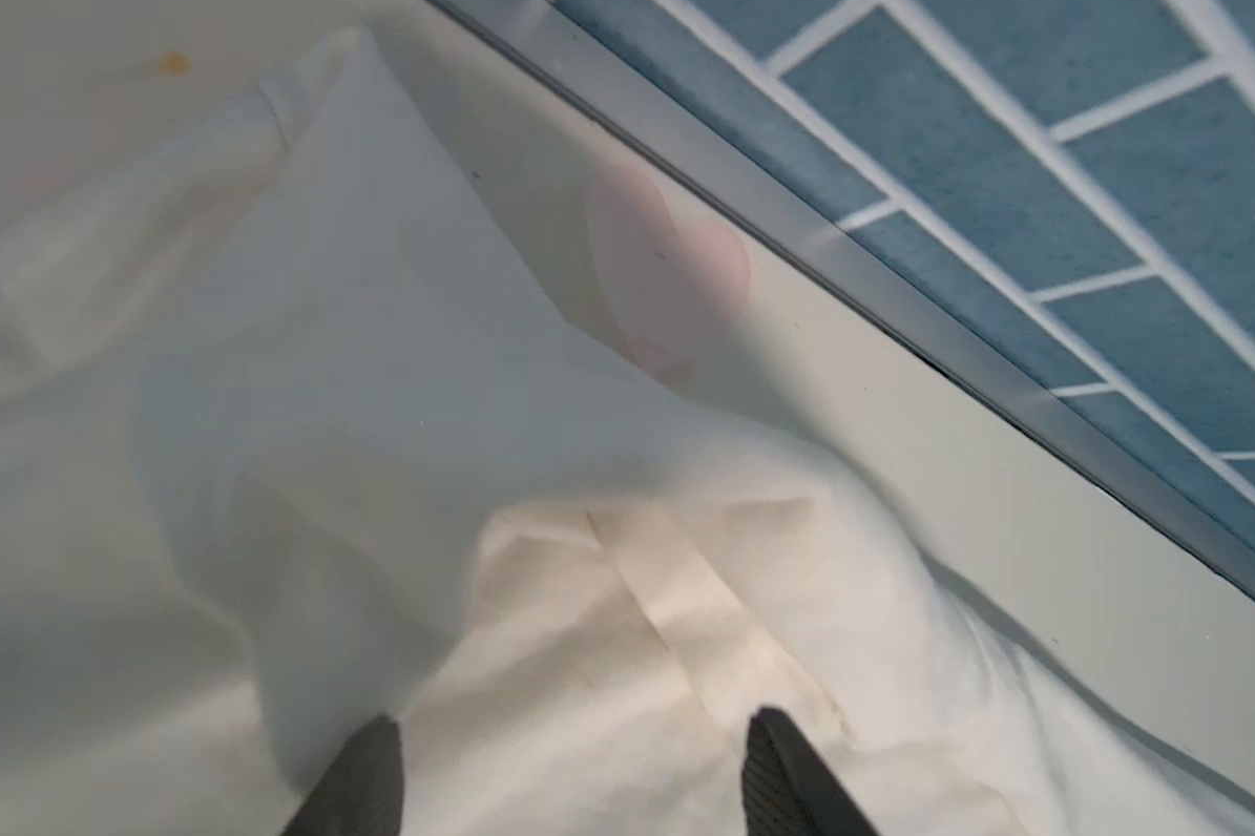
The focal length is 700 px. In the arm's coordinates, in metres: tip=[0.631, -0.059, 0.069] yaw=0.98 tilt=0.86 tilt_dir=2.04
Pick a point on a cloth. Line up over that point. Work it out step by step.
Cloth: pixel (39, 669)
Going straight down, the gripper lands at: (434, 682)
Gap right in the picture ≈ -0.064 m
Gap up in the picture ≈ 0.007 m
Picture right, in the arm's axes = (cos(yaw), sin(yaw)) = (cos(0.98), sin(0.98)) = (0.557, 0.830)
Picture up, in the arm's axes = (-sin(yaw), cos(yaw)) = (-0.830, 0.557)
Move = gap right × picture right + gap up × picture up = -0.064 × (0.557, 0.830) + 0.007 × (-0.830, 0.557) = (-0.041, -0.049) m
Goal = tip + move = (0.631, -0.059) + (-0.041, -0.049) = (0.590, -0.108) m
Length of the move = √((-0.041)² + (-0.049)²) = 0.064 m
Lined up before moving (within 0.02 m)? 0.064 ≥ 0.02, so no
